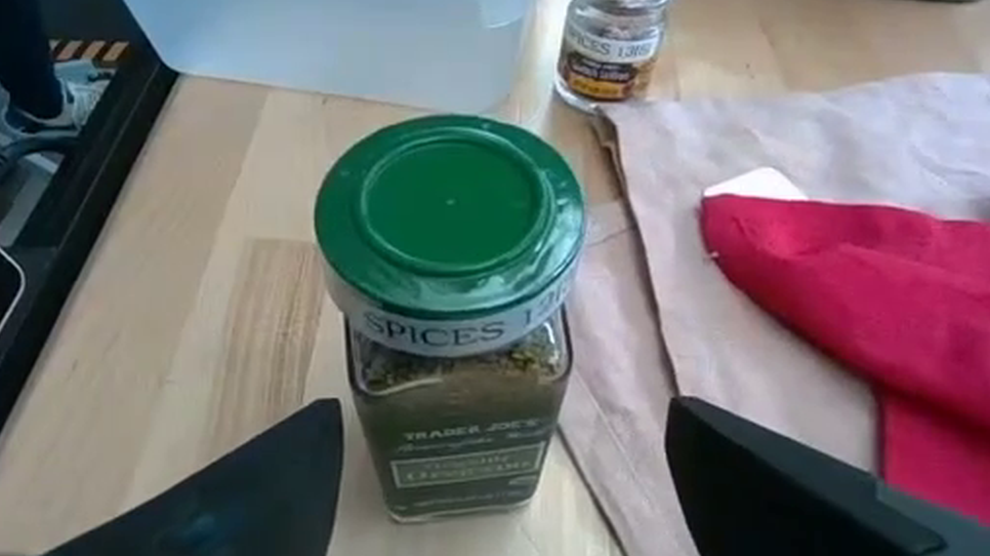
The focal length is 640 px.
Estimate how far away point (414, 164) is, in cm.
10.9
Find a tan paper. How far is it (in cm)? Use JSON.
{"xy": [908, 143], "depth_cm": 25.7}
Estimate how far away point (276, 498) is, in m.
0.073
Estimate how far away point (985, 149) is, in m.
0.255
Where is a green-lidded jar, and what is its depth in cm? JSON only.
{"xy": [450, 199], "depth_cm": 10.4}
